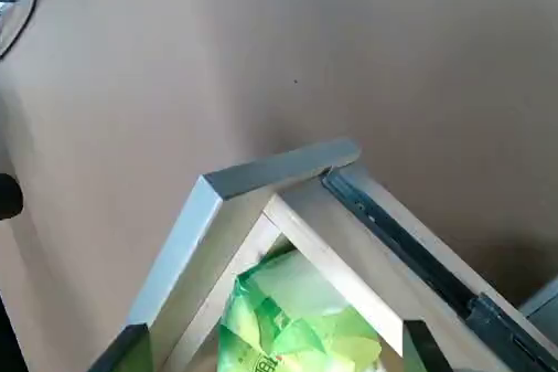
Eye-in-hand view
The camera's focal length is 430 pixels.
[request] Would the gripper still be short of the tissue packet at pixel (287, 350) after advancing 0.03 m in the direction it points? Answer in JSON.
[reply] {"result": true}
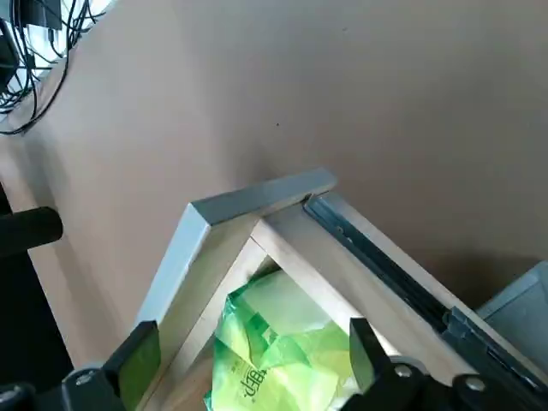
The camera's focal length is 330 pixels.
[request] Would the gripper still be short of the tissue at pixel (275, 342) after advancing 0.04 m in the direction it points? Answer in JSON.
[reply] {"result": false}
